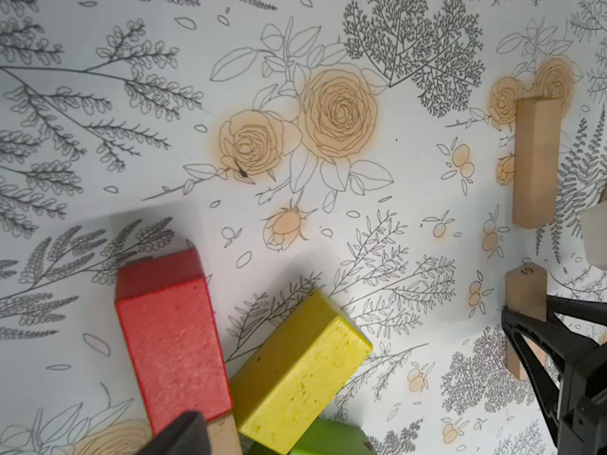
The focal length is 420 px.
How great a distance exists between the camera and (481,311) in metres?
0.26

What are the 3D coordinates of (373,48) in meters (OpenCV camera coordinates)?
(0.033, -0.079, 0.190)

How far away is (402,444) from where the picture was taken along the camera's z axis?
271 millimetres

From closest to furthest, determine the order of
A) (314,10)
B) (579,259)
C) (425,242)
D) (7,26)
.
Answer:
1. (7,26)
2. (314,10)
3. (425,242)
4. (579,259)

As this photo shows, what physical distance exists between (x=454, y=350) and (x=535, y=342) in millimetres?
51

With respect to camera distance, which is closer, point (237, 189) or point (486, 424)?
point (237, 189)

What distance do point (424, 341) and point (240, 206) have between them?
13.8cm

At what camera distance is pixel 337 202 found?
0.21 m

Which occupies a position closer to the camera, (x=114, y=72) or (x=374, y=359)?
(x=114, y=72)

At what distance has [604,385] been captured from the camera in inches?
7.75

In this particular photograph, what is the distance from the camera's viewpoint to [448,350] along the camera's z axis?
262 mm

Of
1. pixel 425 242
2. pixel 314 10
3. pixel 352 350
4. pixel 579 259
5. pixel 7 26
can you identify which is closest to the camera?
pixel 7 26

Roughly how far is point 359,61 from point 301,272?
0.10 m

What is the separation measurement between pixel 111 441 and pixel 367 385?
0.12m

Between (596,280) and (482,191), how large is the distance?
0.510ft

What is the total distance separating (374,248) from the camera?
0.22m

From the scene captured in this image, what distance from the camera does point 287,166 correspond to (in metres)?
0.19

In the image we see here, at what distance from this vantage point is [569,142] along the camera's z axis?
9.76 inches

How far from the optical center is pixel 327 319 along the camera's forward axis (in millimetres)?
194

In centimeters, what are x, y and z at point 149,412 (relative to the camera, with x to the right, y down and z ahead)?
(-5.3, 6.3, 17.8)

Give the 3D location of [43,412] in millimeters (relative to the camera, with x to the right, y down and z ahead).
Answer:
(-95, 65, 195)

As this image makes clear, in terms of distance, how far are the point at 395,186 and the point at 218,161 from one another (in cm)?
8.7

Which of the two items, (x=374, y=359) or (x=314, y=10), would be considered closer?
(x=314, y=10)
